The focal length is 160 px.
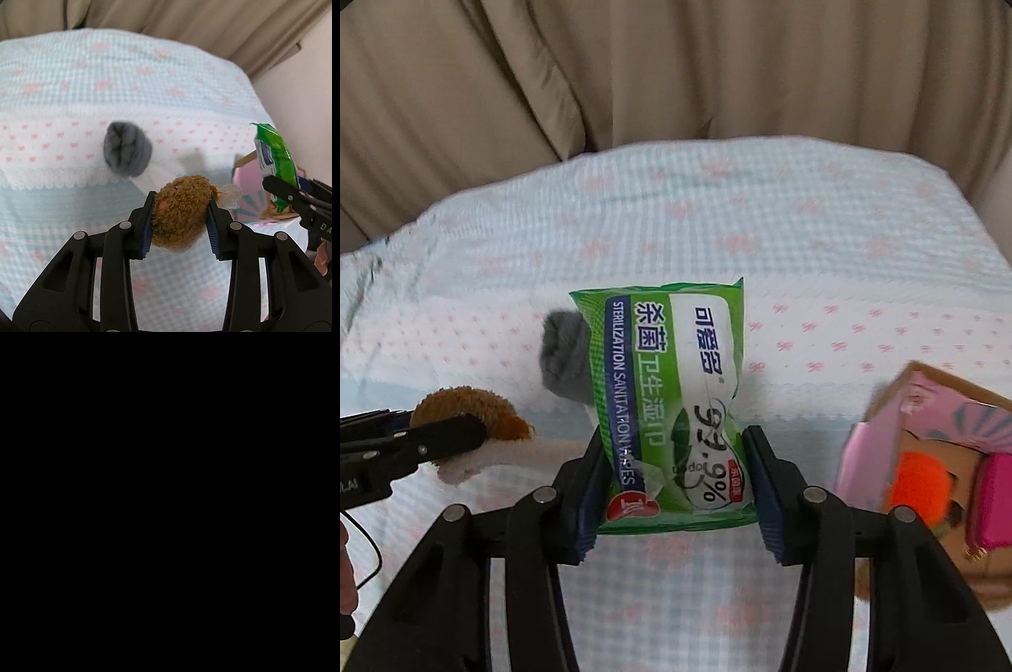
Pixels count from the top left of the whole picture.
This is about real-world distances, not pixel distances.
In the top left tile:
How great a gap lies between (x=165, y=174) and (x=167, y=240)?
21.8cm

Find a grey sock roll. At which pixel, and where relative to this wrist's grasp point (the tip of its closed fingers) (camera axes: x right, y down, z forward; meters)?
[127, 150], offset (-0.074, -0.053, 0.115)

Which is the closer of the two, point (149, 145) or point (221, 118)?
point (149, 145)

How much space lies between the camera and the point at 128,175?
28.6cm

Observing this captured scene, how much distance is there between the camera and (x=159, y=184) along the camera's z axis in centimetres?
30.4

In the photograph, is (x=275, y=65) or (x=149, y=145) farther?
(x=275, y=65)

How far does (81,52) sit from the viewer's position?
0.333 m

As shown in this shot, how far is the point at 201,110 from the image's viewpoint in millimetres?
446

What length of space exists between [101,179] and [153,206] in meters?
0.195

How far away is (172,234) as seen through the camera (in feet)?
0.316

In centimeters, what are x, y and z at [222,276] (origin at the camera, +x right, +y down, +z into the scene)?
(11.8, 25.1, 27.1)

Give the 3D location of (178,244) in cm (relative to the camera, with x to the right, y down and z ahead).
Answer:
(0.7, 5.4, 9.8)

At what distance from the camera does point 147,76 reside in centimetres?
40.8

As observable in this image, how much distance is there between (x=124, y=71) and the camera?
37.9 cm

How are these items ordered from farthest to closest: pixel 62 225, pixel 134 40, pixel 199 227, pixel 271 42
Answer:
pixel 271 42, pixel 134 40, pixel 62 225, pixel 199 227

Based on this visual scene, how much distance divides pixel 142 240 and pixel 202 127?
1.283 feet

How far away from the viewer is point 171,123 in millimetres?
377

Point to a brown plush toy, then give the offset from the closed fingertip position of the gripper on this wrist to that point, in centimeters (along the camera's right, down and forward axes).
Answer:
[181,217], offset (-0.3, 0.4, -3.4)

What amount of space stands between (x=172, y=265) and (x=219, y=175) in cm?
24.1
